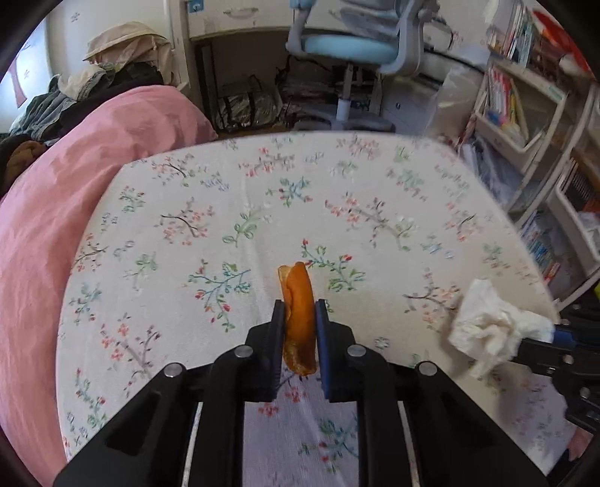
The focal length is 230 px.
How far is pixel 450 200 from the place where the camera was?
8.60 inches

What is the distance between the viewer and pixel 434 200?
216 mm

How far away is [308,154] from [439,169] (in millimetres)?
175

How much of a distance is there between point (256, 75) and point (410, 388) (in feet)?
5.148

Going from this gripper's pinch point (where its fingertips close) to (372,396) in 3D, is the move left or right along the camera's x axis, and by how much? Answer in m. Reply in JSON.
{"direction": "right", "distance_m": 0.021}

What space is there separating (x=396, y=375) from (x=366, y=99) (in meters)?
1.336

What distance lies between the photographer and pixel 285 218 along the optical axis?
19.1cm

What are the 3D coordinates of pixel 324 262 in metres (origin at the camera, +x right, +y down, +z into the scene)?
(0.018, 0.008, 0.169)

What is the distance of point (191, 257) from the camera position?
0.540 feet

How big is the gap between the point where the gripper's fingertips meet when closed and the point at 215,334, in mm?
57

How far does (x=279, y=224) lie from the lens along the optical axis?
0.614ft

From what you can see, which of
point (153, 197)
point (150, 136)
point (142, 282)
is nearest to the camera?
point (142, 282)

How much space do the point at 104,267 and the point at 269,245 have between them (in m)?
0.155

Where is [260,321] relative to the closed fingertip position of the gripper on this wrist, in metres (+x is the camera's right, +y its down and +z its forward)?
(-0.025, 0.010, 0.011)

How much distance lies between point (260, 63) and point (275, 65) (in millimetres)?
89

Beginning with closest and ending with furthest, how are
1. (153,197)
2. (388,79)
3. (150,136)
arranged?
(153,197), (150,136), (388,79)

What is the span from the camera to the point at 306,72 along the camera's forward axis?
1.061 m

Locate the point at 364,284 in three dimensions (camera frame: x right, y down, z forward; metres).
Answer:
(0.046, 0.024, 0.159)

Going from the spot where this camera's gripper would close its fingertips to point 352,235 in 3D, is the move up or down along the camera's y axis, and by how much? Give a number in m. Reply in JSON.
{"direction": "up", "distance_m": 0.048}

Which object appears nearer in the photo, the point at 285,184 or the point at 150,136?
the point at 285,184

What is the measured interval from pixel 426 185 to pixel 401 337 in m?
0.181

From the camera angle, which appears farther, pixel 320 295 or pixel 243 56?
pixel 243 56

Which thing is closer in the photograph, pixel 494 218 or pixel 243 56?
pixel 494 218

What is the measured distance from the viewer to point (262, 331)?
9.2 centimetres

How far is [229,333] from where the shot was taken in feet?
0.442

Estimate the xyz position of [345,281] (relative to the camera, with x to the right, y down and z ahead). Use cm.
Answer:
(3.2, 2.1, 16.1)

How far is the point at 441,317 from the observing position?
144mm
